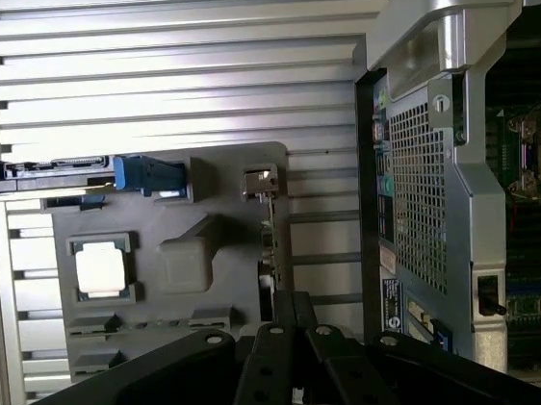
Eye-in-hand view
**I'd like the distance from the camera to the spot at 125,301.**
0.338m

**Give me the range from the camera to the spot near 267,245.**
0.278m

**Looking at this photo, what's the depth of the spot at 380,80?**
0.308m

**Check if the spot at 287,78 is closer to camera than the spot at 270,240.**
no

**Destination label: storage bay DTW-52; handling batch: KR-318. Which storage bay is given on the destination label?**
The storage bay given is DTW-52.

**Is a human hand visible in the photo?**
No, none is visible.

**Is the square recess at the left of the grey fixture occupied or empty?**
Occupied.

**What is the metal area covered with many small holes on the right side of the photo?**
A ventilation grille.

